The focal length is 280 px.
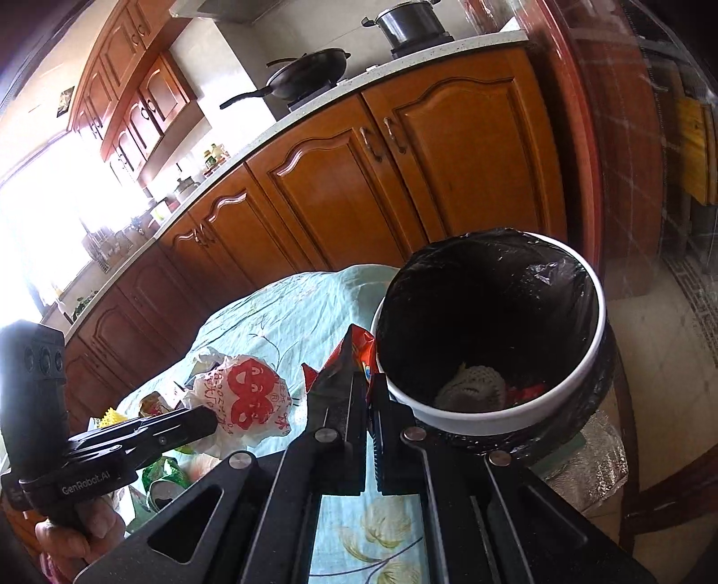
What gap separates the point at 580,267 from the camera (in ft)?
0.58

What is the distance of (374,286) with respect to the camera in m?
0.38

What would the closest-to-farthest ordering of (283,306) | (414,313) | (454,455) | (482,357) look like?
(454,455)
(414,313)
(482,357)
(283,306)

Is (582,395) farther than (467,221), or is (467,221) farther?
(467,221)

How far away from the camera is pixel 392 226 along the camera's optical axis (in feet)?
2.75

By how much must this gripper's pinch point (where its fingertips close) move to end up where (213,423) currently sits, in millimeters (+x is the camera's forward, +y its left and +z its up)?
(5, 90, -31)

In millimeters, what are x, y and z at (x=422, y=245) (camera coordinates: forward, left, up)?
(854, -184, 203)

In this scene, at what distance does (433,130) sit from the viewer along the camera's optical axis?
1.921 feet

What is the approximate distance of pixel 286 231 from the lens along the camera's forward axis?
959mm

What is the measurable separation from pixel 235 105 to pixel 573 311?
1359mm

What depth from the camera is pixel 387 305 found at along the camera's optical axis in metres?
0.26

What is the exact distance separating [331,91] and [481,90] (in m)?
0.38

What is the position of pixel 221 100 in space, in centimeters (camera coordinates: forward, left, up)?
(85.9, 65.3, 94.4)

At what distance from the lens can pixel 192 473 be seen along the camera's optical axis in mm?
243

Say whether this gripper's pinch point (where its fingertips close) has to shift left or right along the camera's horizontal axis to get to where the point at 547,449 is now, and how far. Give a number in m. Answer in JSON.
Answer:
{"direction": "right", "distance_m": 0.113}

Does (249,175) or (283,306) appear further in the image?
(249,175)

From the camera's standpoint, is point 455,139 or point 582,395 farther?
point 455,139

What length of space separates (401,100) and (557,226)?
1.862 ft

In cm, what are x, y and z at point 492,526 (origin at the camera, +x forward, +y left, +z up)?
(4.9, -3.3, -5.6)

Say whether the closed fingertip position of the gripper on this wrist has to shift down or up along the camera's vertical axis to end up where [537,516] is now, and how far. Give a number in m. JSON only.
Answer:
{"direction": "down", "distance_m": 0.018}

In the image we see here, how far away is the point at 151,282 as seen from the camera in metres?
1.19

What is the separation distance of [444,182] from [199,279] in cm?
132.1

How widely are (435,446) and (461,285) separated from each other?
0.783 feet

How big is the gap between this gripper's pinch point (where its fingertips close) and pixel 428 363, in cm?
17.9

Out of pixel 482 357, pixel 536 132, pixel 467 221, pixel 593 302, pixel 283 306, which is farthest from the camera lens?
pixel 467 221

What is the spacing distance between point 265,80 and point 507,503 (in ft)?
4.51

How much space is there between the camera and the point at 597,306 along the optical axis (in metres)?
0.15
